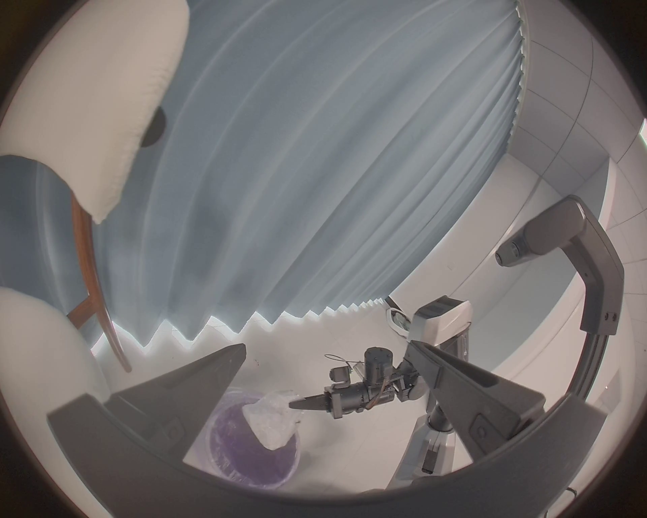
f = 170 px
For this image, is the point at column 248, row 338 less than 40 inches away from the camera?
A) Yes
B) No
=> A
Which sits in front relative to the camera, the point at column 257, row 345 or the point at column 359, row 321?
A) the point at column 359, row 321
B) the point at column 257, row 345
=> B
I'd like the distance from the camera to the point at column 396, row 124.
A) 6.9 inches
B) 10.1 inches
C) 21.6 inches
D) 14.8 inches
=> D
